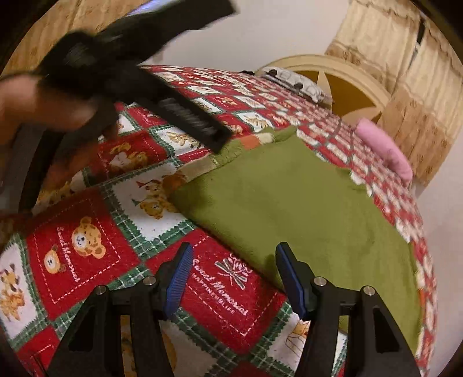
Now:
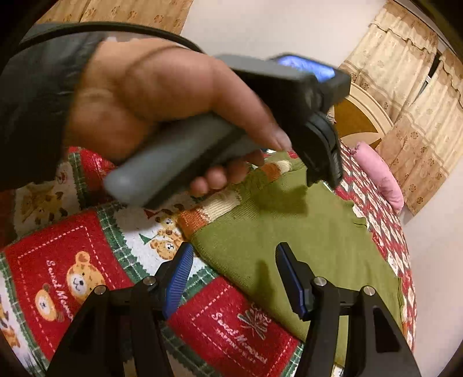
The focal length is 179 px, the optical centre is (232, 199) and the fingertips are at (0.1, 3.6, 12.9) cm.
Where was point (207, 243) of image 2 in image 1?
[187, 201]
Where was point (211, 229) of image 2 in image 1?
[190, 189]
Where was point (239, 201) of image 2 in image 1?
[215, 165]
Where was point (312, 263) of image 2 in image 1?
[306, 226]
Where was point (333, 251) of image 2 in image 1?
[329, 215]
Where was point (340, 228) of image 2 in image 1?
[336, 194]
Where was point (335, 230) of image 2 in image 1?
[331, 196]
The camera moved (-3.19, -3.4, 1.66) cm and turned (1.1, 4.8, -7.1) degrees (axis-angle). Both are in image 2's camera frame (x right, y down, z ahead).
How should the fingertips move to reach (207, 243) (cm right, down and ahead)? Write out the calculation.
Match in image 1: (187, 201)
Lens distortion: small
Corrected for the turn = (187, 201) rotated by (-1.1, -4.8, 7.1) degrees = (171, 198)
Disparity in y = 198 - 243 = -45 px
Pixels from centre = 198 - 199 = -1 px
Depth = (focal length * move down - pixels from centre * move ahead) / disparity = (179 * (-3.4) - (-1) * 1.66) / (-45) = (-608.6 - (-1.66)) / (-45) = -606.94 / (-45) = 13.5 cm
Right of the camera = (x - centre x) * depth / focal length = (207 - 232) * 13.5 / 179 = -1.9 cm
Down from the camera = (y - centre y) * depth / focal length = (243 - 199) * 13.5 / 179 = 3.3 cm
From the fingertips = (right, down, depth) - fingertips = (-1.9, 3.3, 13.5) - (0.1, 3.6, 12.9) = (-2.0, -0.3, 0.6) cm
Between the fingers? maybe
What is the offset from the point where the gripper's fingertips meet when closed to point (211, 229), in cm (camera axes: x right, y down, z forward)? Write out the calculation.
Match in image 1: (190, 189)
Lens distortion: small
Corrected for the turn = (190, 189) rotated by (-1.1, -4.8, 7.1) degrees = (175, 186)
Disparity in y = 186 - 229 = -43 px
Pixels from centre = 186 - 199 = -13 px
Depth = (focal length * move down - pixels from centre * move ahead) / disparity = (179 * (-3.4) - (-13) * 1.66) / (-43) = (-608.6 - (-21.58)) / (-43) = -587.02 / (-43) = 13.7 cm
Right of the camera = (x - centre x) * depth / focal length = (211 - 232) * 13.7 / 179 = -1.6 cm
Down from the camera = (y - centre y) * depth / focal length = (229 - 199) * 13.7 / 179 = 2.3 cm
From the fingertips = (right, down, depth) - fingertips = (-1.6, 2.3, 13.7) - (0.1, 3.6, 12.9) = (-1.7, -1.3, 0.8) cm
Between the fingers? maybe
